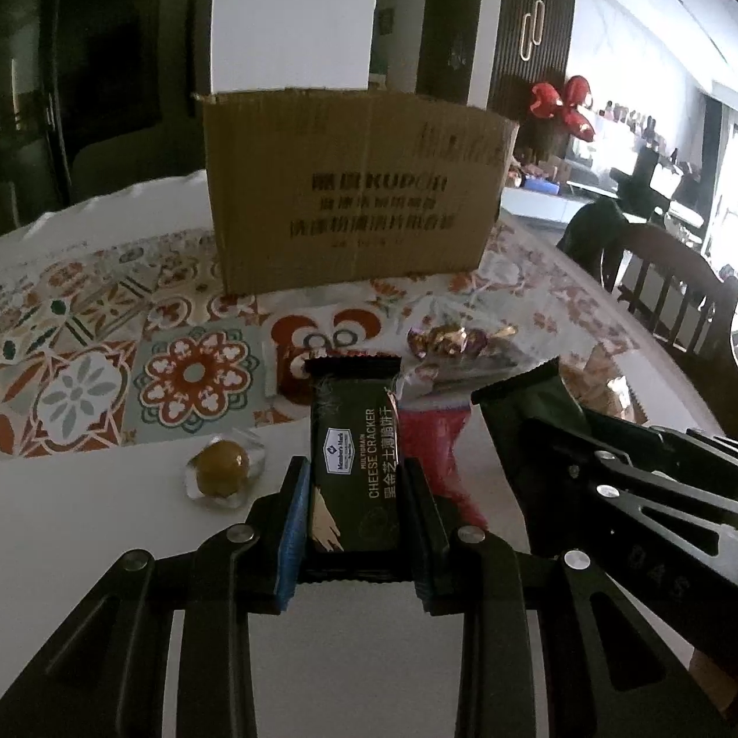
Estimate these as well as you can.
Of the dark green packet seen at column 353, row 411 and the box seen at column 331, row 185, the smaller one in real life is the dark green packet.
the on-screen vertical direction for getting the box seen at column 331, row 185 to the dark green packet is down
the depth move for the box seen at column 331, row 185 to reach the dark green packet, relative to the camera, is closer
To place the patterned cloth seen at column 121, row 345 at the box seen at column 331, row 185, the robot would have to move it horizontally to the right in the image.
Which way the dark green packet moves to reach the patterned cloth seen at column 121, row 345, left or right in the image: left.
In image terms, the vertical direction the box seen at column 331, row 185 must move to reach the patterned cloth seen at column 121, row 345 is down.
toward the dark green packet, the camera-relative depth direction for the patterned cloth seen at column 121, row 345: closer
